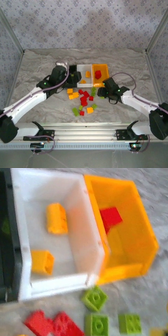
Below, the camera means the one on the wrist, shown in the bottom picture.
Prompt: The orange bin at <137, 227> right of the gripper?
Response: yes

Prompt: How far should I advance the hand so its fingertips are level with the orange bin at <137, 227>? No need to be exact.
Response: about 267 millimeters

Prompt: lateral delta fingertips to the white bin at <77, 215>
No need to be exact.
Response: 13 millimeters to the right

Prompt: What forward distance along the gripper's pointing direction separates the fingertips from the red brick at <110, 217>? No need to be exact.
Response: about 242 millimeters

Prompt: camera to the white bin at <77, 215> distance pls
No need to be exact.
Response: about 329 millimeters

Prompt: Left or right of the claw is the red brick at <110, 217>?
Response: right

